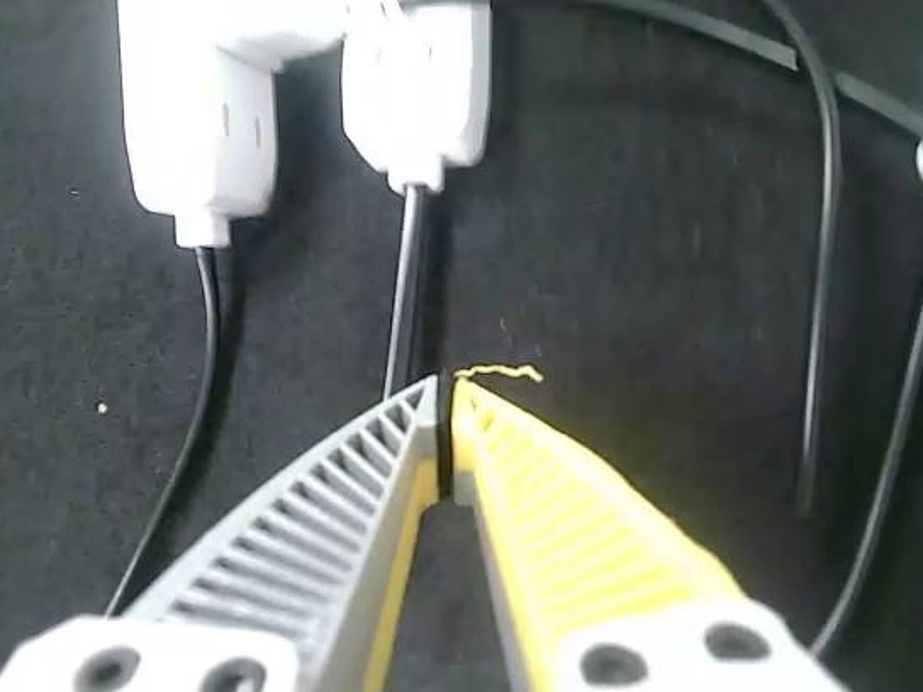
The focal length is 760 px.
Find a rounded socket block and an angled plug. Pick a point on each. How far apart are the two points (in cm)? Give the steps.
Rounded socket block: pixel (414, 50), depth: about 16.7 cm
Angled plug: pixel (197, 107), depth: about 16.6 cm
Offset in the image plane: about 4.8 cm
Depth offset = 16.7 - 16.6 = 0.1 cm
Straight-line distance = sqrt(offset in the image plane^2 + depth offset^2) = sqrt(4.8^2 + 0.1^2) = 4.8 cm
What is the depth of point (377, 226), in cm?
18.1
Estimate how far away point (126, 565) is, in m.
0.169
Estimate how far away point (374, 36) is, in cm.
16.9
